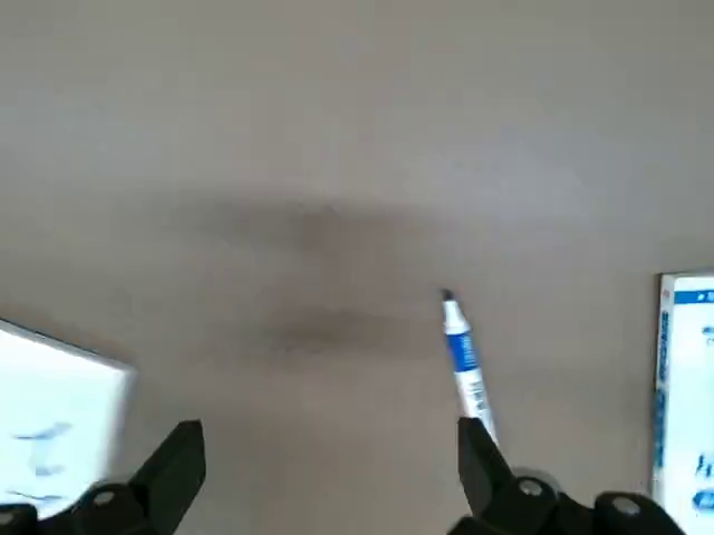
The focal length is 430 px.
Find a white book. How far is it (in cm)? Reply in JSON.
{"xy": [63, 395], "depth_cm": 35.4}
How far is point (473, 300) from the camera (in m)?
0.307
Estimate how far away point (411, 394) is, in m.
0.323
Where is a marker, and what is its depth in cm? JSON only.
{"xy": [464, 353], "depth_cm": 30.6}
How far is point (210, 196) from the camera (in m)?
0.322
